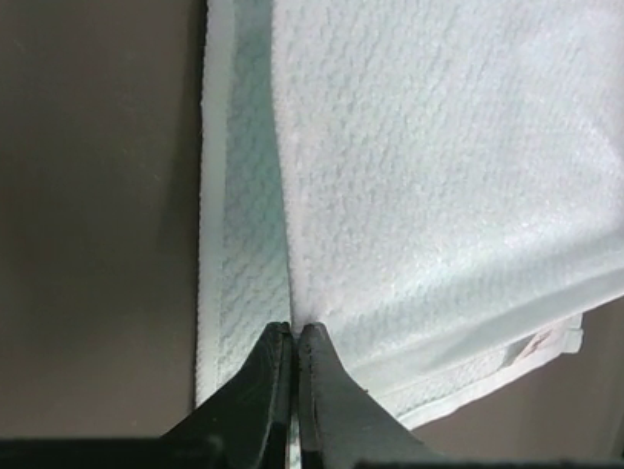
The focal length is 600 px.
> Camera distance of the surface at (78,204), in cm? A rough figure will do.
~13 centimetres.
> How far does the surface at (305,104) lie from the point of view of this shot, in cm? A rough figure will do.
~16 centimetres.
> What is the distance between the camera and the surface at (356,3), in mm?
~164 millimetres.
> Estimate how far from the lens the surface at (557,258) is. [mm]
~259 millimetres.
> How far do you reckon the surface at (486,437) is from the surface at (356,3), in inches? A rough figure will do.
~9 inches.
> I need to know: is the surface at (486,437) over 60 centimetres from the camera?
No.
